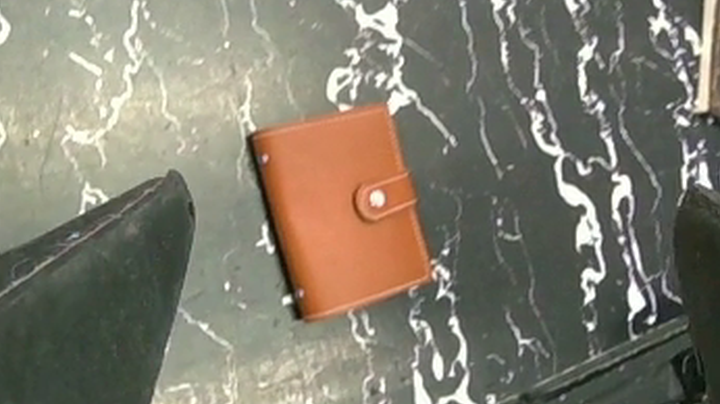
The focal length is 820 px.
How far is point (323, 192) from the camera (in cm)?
43.5
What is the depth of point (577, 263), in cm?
53.9
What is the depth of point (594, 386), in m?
0.527
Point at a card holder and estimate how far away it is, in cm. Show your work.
Pixel: (340, 192)
Opposite edges: (318, 118), (371, 302)
Apparent span = √((371 − 318)² + (302 − 118)²) = 191 px
Physical span ≈ 10.2 cm
Distance = focal length × physical span ÷ apparent span = 820 × 10.2 ÷ 191 = 43.8 cm
